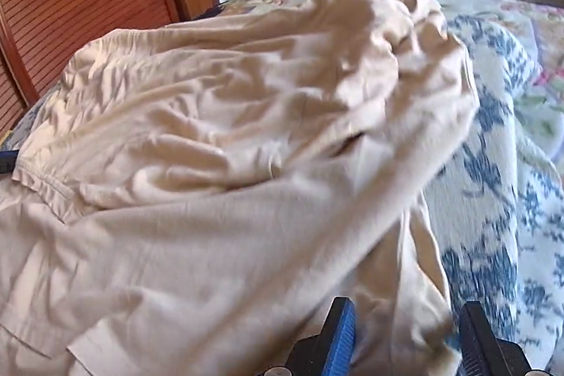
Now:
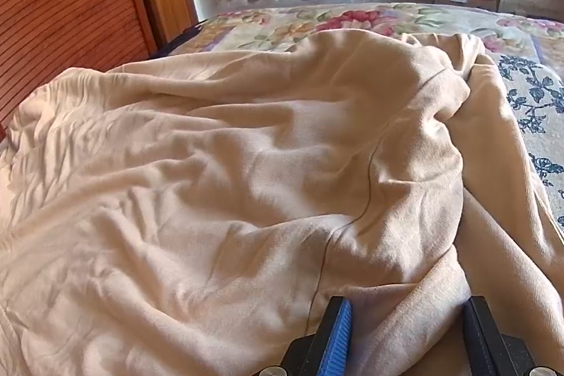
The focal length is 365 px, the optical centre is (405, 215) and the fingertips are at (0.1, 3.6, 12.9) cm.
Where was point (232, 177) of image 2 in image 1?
[253, 79]
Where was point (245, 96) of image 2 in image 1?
[265, 37]
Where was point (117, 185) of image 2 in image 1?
[167, 94]
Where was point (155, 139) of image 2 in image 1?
[197, 65]
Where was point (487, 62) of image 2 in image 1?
[439, 17]
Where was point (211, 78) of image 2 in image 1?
[240, 27]
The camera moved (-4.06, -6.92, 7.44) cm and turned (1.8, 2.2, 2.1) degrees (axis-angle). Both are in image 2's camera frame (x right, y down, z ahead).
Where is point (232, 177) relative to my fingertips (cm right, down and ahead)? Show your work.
Same point in image 1: (253, 79)
Lens distortion: too large to triangulate
Depth ≈ 15.7 cm
Right of the camera ≈ -8.1 cm
Down from the camera ≈ -1.8 cm
Offset = (right, down, depth) − fingertips = (-8.1, -1.8, 15.7) − (0.1, 3.6, 12.9) = (-8.2, -5.4, 2.8) cm
If I closed now, would that point be between the fingertips? no
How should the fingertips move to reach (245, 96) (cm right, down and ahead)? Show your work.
Same point in image 1: (265, 37)
Lens distortion: too large to triangulate
Depth ≈ 19.5 cm
Right of the camera ≈ -9.6 cm
Down from the camera ≈ -7.2 cm
Offset = (right, down, depth) − fingertips = (-9.6, -7.2, 19.5) − (0.1, 3.6, 12.9) = (-9.7, -10.8, 6.6) cm
If I closed now, would that point be between the fingertips? no
